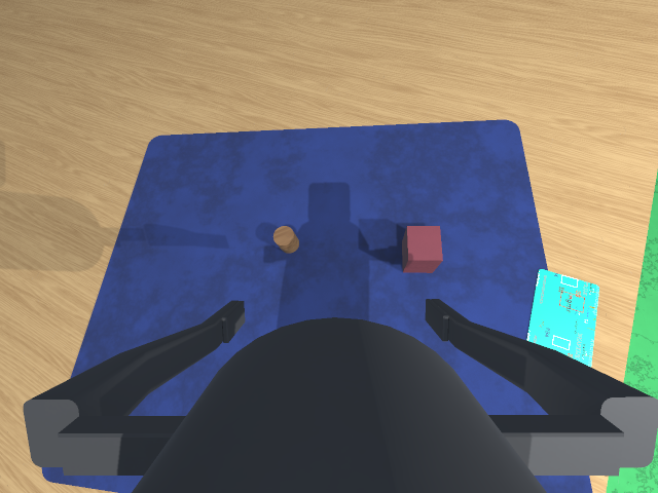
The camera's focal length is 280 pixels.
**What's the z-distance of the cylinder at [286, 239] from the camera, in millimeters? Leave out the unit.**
310

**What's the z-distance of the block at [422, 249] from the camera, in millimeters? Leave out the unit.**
267

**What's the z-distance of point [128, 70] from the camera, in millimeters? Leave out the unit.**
490

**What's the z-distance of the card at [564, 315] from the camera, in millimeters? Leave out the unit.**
273

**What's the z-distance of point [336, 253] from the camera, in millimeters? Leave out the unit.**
325

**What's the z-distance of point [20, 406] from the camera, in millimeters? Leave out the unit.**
315

